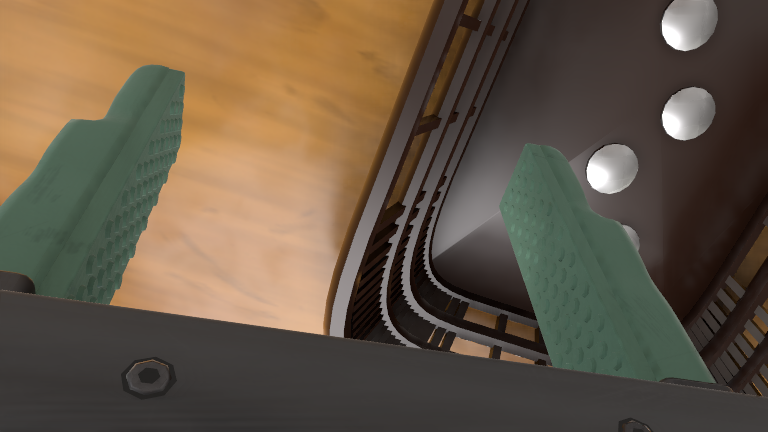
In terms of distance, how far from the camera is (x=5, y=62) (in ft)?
0.84

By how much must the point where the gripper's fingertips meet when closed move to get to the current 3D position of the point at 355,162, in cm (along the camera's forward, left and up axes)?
(12.9, 0.6, 0.7)

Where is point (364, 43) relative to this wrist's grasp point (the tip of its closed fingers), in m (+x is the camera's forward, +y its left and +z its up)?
(0.110, 0.001, 0.055)

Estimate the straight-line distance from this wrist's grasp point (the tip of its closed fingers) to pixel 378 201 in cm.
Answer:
7.7

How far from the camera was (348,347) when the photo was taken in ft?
0.22

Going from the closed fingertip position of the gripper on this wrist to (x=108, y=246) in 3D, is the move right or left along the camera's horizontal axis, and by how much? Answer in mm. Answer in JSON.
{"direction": "left", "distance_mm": 36}

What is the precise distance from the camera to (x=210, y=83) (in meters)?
0.26

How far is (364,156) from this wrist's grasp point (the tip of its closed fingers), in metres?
0.13

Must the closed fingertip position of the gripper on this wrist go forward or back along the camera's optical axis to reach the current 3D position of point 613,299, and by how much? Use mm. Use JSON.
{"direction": "back", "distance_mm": 43}

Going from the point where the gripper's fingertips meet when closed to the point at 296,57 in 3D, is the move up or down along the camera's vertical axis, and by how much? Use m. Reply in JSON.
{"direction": "up", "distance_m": 0.049}

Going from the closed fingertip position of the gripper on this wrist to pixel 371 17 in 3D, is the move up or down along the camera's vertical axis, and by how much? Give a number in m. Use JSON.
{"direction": "up", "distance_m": 0.064}

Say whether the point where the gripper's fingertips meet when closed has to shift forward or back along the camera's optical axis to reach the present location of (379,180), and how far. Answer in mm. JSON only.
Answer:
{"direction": "forward", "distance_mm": 73}

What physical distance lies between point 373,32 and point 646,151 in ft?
0.44

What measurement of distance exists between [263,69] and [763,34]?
0.696 ft

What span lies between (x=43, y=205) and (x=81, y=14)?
0.634 feet

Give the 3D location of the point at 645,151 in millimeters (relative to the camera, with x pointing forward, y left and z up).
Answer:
(281, -118, 29)

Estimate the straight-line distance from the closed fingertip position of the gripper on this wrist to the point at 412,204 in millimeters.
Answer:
102

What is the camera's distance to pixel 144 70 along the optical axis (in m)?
0.13

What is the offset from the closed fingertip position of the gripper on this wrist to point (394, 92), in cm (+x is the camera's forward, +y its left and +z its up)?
(11.8, -1.2, 3.6)

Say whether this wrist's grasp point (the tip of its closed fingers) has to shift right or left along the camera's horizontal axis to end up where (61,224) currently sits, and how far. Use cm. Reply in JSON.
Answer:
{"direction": "left", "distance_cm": 3.9}
